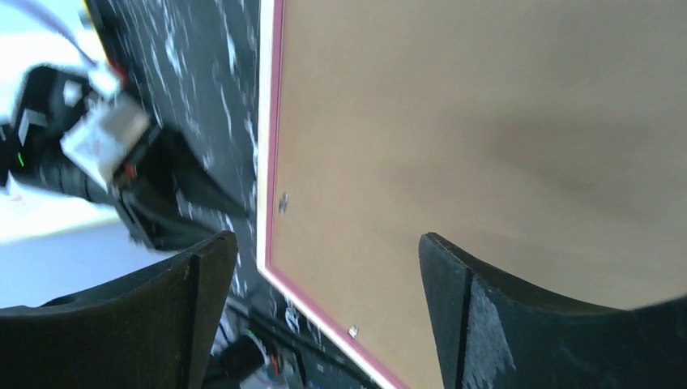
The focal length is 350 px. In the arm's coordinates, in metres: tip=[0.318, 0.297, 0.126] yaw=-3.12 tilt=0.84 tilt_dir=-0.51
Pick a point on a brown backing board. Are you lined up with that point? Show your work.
Brown backing board: at (480, 123)
Going straight down, the gripper lands at: (444, 170)
Error right in the image ~ 0.017 m
Error up in the image ~ 0.033 m
Image right, in the arm's axes = (cos(yaw), sin(yaw)) = (cos(-3.12), sin(-3.12)) = (-1.000, -0.022)
Image up, in the arm's axes = (-sin(yaw), cos(yaw)) = (0.022, -1.000)
Move = error right * image right + error up * image up = 0.017 * (-1.000, -0.022) + 0.033 * (0.022, -1.000) = (-0.016, -0.033) m
Goal = tip + move = (0.318, 0.297) + (-0.016, -0.033) = (0.302, 0.264) m
Distance to move = sqrt((-0.016)**2 + (-0.033)**2) = 0.037 m
Lined up (within 0.02 m)? 0.037 >= 0.02, so no
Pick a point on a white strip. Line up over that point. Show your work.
White strip: at (266, 165)
Going straight down, the gripper lands at: (444, 170)
Error right in the image ~ -0.176 m
Error up in the image ~ -0.045 m
Image right, in the arm's axes = (cos(yaw), sin(yaw)) = (cos(-3.12), sin(-3.12)) = (-1.000, -0.022)
Image up, in the arm's axes = (-sin(yaw), cos(yaw)) = (0.022, -1.000)
Move = error right * image right + error up * image up = -0.176 * (-1.000, -0.022) + (-0.045) * (0.022, -1.000) = (0.175, 0.049) m
Goal = tip + move = (0.318, 0.297) + (0.175, 0.049) = (0.493, 0.346) m
Distance to move = sqrt(0.175**2 + 0.049**2) = 0.182 m
Already lined up (within 0.02 m)? 0.182 >= 0.02, so no
